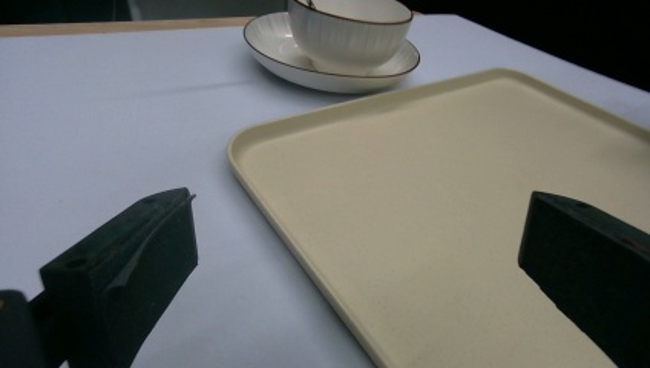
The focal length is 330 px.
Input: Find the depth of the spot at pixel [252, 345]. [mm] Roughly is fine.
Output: 141
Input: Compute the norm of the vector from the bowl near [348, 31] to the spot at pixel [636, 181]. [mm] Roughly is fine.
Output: 276
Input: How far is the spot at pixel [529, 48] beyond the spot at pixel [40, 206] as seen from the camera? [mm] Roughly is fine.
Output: 366
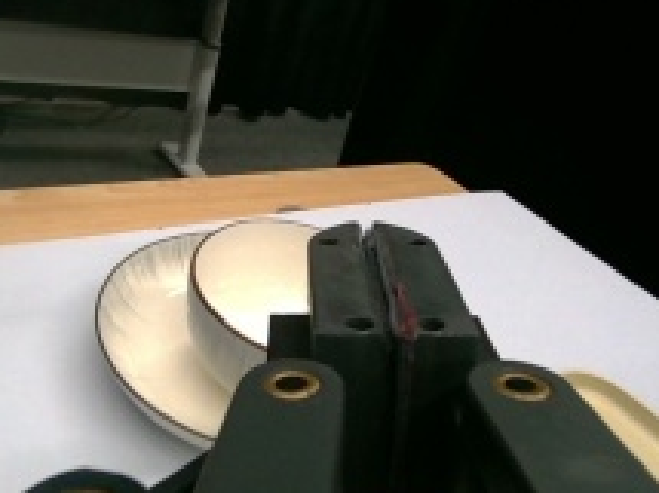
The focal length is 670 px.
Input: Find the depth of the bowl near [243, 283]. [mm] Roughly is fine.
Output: 360
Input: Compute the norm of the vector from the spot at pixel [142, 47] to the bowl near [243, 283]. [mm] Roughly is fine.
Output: 1528
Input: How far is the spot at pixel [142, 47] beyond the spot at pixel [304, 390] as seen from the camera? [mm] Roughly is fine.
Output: 1646
